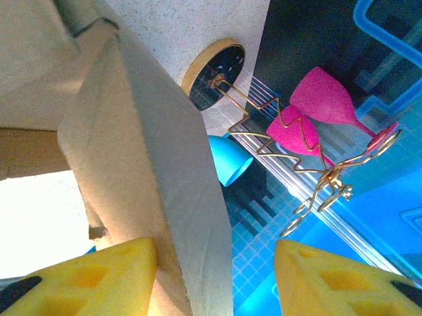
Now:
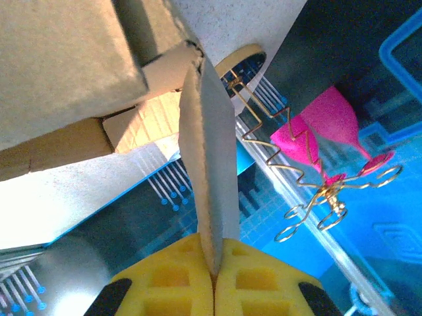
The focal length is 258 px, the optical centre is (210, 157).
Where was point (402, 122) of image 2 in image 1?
[398, 87]
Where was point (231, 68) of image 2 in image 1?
[207, 64]
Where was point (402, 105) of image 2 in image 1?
[392, 68]
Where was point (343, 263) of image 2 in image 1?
[379, 265]
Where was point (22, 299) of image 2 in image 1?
out of view
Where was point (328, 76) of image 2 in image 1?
[312, 58]
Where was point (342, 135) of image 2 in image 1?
[337, 115]
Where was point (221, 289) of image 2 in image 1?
on the gripper
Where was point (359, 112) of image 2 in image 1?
[351, 88]
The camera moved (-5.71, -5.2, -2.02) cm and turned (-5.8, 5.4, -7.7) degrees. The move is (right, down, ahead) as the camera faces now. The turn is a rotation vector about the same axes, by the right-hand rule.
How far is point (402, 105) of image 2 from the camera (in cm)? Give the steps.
Match in image 1: (392, 68)
Lens distortion: small
With the camera's turn undone = (392, 68) rotated by (5.8, -5.4, 7.7) degrees = (375, 68)
Shift in y = 68 − 105 = -37 px
Pixels from centre = 68 − 157 = -89 px
Depth = (focal length × move down − pixels from centre × move ahead) / shift = (258 × (-5.2) − (-89) × (-2.02)) / (-37) = (-1341.6 − 179.78) / (-37) = -1521.38 / (-37) = 41.1 cm
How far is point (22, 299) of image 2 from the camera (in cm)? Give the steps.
Match in image 1: out of view, so can't triangulate
Depth by eye ≈ 72.0 cm
